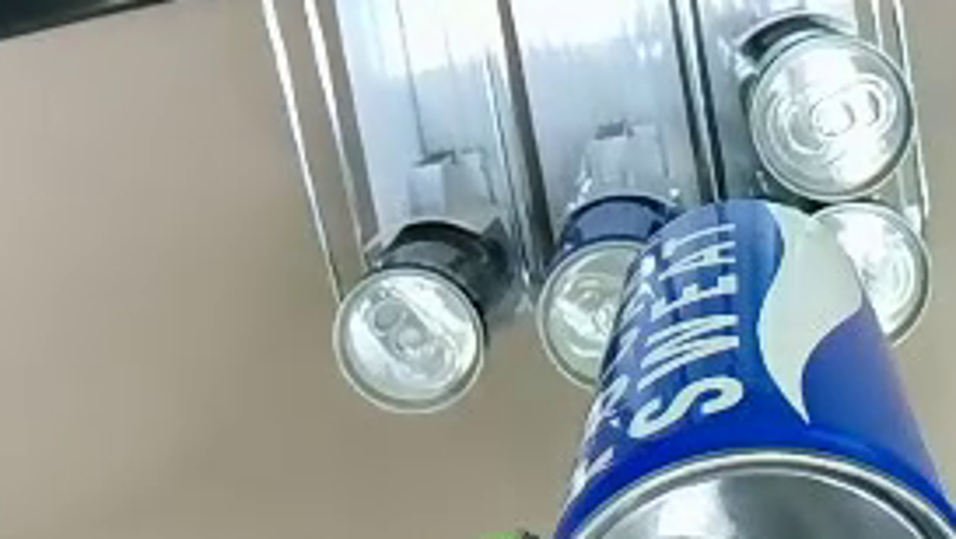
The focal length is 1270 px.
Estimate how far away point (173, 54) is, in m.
0.523
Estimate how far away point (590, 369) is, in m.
0.405
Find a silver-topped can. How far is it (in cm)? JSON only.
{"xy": [821, 89], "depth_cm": 38.5}
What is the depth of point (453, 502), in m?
0.566
